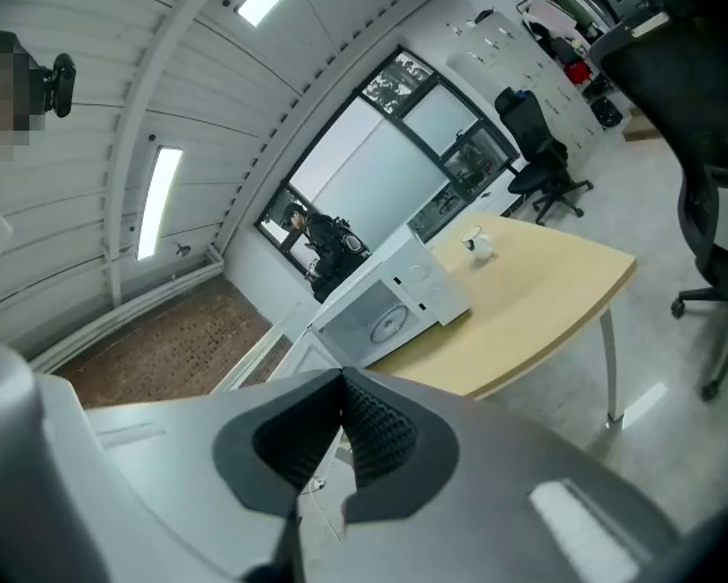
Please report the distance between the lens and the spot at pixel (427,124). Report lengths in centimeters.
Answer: Roughly 208.8 centimeters
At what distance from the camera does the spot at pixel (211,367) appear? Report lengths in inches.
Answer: Roughly 96.4 inches
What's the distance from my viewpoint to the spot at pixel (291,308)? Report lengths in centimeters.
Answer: Roughly 352.4 centimeters
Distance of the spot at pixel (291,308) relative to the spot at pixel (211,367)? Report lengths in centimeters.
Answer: Roughly 164.8 centimeters
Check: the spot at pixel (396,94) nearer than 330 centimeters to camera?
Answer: Yes
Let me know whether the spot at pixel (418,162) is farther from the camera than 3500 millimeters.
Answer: No
